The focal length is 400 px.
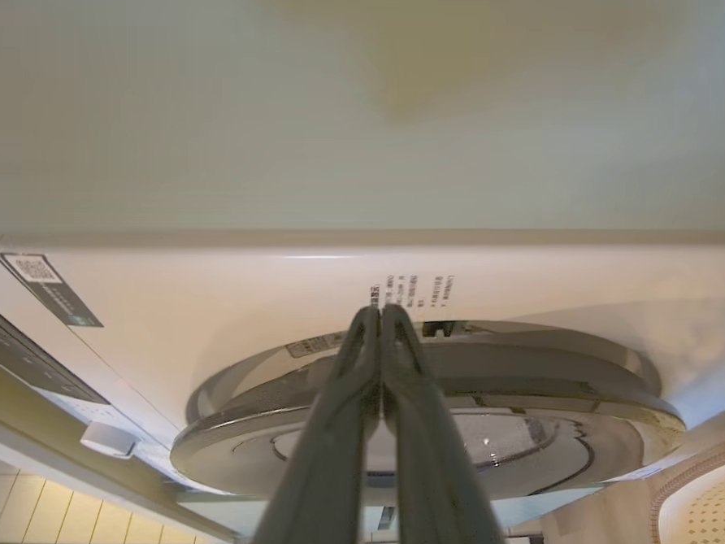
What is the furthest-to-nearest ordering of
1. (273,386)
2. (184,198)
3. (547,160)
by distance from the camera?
(273,386) → (184,198) → (547,160)

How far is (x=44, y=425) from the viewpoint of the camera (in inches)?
16.49

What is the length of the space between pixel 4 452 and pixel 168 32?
0.471 metres

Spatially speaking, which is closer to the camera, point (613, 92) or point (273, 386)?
point (613, 92)

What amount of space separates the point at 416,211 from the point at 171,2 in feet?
0.387

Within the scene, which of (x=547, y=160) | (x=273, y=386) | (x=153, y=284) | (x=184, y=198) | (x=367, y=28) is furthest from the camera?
(x=273, y=386)

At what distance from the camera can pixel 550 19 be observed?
4.68 inches

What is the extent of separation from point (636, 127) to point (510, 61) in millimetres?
61

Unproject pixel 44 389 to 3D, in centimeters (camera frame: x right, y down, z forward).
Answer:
(-26.5, 9.8, 34.0)

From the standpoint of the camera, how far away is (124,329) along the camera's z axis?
0.823 ft

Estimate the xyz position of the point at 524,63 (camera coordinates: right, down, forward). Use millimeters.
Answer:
(55, -70, 130)

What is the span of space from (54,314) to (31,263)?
0.166 feet

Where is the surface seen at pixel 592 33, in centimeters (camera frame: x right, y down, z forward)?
(7.4, -7.7, 12.1)

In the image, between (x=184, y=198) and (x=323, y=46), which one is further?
(x=184, y=198)

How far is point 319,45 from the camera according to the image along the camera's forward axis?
0.128 meters

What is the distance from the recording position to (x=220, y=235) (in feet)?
0.643

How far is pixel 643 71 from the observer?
0.130m

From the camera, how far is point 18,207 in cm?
18.7

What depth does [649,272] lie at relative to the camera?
8.01 inches

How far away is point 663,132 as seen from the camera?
5.85 inches

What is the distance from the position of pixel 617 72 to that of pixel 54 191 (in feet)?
0.759

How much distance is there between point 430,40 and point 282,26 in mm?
47

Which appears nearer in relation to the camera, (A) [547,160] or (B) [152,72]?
(B) [152,72]
